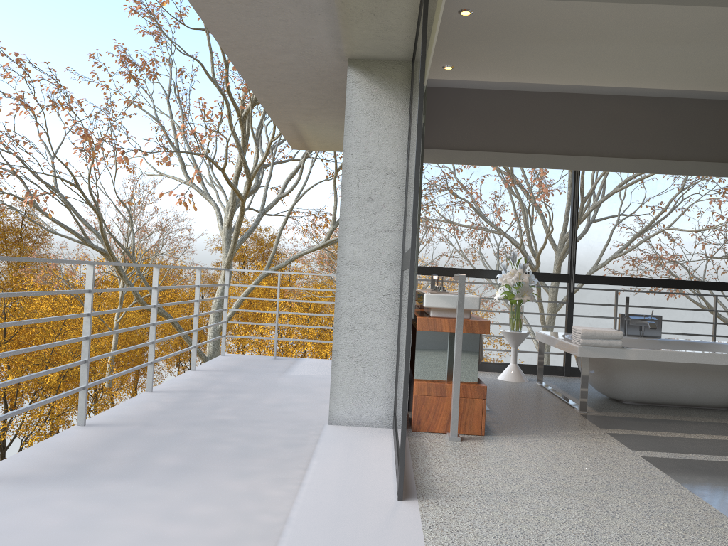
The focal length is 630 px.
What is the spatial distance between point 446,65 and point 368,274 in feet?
7.79

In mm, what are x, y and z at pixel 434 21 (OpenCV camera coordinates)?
(366, -1281, 3296)

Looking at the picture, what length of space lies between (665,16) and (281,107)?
2.92 metres

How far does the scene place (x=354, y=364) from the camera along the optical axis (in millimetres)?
3956

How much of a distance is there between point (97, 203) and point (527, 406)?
11463mm

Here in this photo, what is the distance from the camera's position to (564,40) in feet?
15.5

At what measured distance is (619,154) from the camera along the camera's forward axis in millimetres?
6654

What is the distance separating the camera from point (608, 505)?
9.01ft

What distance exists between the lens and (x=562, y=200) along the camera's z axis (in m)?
8.37

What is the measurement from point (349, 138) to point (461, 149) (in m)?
2.98

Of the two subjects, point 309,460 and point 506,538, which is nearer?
point 506,538

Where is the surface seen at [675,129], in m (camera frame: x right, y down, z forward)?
(3.28, -1.44, 6.64)

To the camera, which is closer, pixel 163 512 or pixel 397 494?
pixel 163 512

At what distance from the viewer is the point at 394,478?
2.97m

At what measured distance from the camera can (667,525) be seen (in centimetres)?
255

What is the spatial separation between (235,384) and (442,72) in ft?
10.6

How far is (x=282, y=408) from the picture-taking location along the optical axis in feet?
14.3

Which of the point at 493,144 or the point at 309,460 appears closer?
the point at 309,460

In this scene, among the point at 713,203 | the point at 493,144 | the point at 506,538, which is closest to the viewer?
the point at 506,538

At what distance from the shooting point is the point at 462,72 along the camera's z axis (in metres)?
5.57

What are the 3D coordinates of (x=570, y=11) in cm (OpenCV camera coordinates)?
(138, -171, 421)

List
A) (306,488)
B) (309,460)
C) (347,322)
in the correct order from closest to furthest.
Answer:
(306,488) → (309,460) → (347,322)

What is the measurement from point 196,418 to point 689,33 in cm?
428
